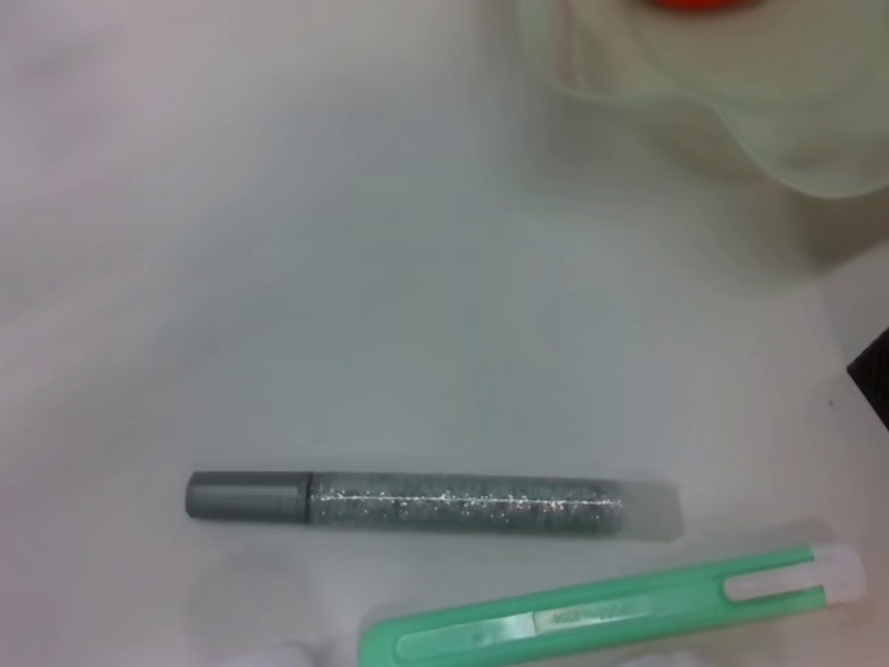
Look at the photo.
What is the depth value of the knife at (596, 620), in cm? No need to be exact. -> 21
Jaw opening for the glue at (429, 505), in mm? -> 15
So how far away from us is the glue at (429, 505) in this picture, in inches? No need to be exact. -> 9
